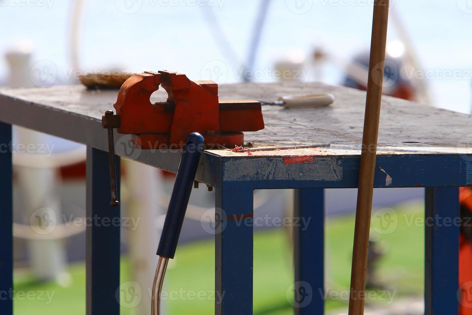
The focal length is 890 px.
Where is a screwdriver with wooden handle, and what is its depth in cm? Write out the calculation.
Pixel: (303, 100)
Opposite edges: (261, 102), (333, 98)
Span in the image = sqrt((333 - 261)^2 + (102 - 98)^2) = 72 px
Actual span ≈ 18.0 cm
Distance from the camera = focal length * actual span / span in the image = 890 * 18.0 / 72 = 222.5 cm
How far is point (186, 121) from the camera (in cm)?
158.8
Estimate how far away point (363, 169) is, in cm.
150.4
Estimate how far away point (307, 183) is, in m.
1.51
